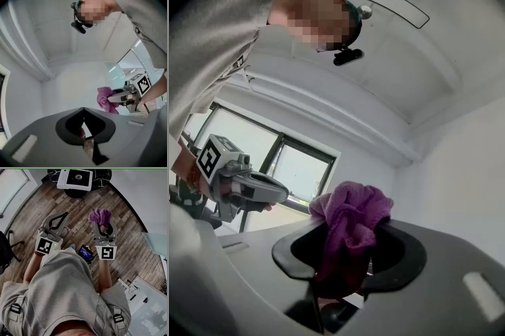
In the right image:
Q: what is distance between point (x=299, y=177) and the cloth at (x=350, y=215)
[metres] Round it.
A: They're about 1.67 m apart.
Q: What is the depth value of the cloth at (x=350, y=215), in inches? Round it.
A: The camera is 3 in from the cloth at (x=350, y=215).
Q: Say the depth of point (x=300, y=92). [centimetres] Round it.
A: I'd estimate 104 cm.
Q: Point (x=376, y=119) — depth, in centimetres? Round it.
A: Roughly 147 cm.
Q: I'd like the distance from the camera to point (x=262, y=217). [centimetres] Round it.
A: Close to 128 cm.
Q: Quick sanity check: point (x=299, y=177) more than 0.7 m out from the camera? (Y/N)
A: Y.
